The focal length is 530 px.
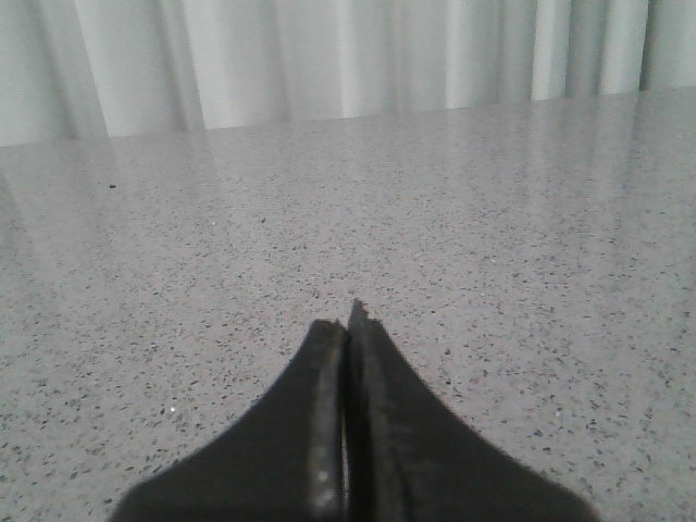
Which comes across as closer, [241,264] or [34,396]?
[34,396]

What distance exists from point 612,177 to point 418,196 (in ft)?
0.499

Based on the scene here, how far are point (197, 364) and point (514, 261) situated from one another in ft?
0.604

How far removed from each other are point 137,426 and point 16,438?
0.049 metres

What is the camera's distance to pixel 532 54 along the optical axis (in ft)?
2.230

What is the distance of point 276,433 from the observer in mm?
72

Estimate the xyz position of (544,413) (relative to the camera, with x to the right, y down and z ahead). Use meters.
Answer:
(0.074, 0.067, 0.203)

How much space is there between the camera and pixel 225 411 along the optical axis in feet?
0.720

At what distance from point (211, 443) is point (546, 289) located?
24.4 centimetres

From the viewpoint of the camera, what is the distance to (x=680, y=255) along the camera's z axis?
0.991 feet

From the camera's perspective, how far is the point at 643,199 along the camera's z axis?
0.377 m

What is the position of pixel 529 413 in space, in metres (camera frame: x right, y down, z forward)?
(0.068, 0.067, 0.204)

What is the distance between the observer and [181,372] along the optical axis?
24.5 cm

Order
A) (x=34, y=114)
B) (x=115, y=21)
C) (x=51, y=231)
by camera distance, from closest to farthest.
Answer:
1. (x=51, y=231)
2. (x=115, y=21)
3. (x=34, y=114)

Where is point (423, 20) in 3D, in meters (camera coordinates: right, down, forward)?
(0.092, -0.268, 0.662)

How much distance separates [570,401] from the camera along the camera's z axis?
0.682 feet

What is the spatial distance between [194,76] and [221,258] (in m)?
0.418

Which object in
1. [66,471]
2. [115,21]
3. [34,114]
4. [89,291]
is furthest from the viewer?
[34,114]

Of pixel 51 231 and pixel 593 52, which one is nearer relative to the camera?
pixel 51 231

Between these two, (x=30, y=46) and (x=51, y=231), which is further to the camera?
(x=30, y=46)

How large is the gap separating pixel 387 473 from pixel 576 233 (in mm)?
303

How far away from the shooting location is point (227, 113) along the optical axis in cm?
68.8

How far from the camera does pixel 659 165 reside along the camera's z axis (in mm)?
436
